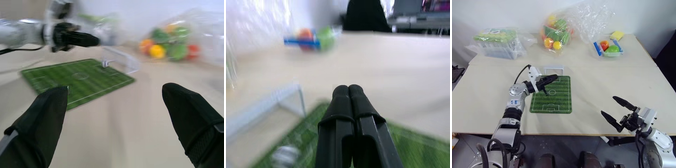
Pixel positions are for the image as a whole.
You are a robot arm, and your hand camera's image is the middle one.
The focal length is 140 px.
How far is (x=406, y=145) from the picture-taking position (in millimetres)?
154

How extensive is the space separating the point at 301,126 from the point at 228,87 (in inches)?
8.33

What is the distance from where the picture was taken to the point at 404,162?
138 millimetres

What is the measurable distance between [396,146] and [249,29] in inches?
23.18

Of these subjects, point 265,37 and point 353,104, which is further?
point 265,37

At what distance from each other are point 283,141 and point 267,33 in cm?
51.6

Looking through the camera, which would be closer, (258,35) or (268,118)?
(268,118)

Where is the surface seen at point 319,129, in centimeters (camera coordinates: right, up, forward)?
(-0.8, -2.1, 6.4)

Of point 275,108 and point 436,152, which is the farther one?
point 275,108

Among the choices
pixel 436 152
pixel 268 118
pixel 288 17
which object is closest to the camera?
pixel 436 152

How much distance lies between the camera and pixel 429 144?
154 mm

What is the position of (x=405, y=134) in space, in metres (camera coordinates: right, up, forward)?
(0.082, -0.061, 0.167)

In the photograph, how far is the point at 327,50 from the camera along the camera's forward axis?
471 mm

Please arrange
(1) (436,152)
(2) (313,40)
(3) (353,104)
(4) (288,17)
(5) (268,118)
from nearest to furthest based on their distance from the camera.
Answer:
(3) (353,104)
(1) (436,152)
(5) (268,118)
(2) (313,40)
(4) (288,17)

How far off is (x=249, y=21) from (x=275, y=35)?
0.343ft

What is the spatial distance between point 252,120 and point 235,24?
435mm

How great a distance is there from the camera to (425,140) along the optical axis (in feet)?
0.519

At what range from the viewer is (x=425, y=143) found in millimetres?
154

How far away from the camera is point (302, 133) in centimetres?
18.1

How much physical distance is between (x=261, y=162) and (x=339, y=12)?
923mm

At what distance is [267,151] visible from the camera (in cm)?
15.9

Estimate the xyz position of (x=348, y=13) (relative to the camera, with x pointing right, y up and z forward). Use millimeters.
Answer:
(69, 481, 926)

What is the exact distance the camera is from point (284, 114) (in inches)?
8.46
